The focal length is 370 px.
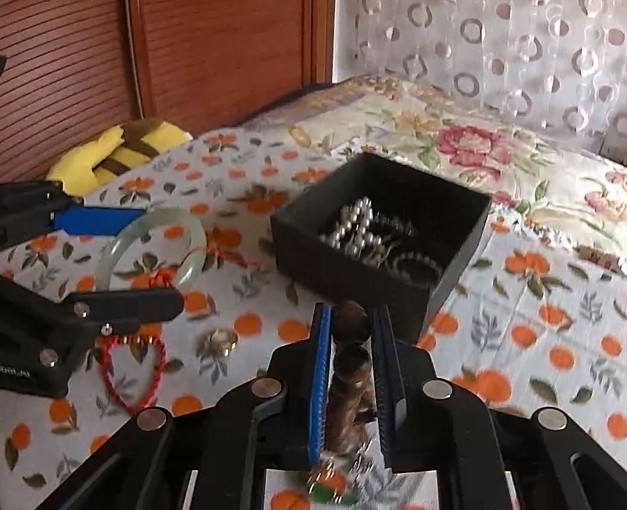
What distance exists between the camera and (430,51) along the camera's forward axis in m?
1.84

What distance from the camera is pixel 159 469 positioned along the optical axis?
0.198ft

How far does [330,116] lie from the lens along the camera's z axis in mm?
1098

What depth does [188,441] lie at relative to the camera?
72 mm

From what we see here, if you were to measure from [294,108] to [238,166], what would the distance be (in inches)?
29.21

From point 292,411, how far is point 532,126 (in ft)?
7.15

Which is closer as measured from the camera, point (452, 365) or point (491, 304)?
point (452, 365)

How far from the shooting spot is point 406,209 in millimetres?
325

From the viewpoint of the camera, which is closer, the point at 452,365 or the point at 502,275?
the point at 452,365

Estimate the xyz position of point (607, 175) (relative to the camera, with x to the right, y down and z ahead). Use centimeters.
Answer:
(95.1, -24.1, 91.7)

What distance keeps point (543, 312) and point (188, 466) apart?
28.0 centimetres

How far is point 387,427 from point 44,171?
98.7cm

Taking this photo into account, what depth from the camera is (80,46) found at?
665 millimetres

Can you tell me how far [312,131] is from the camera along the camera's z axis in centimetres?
101.0

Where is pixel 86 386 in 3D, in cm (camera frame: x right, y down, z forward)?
(-16.4, 9.6, 22.1)

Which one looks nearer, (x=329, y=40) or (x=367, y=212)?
(x=367, y=212)

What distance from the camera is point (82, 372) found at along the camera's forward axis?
0.23m
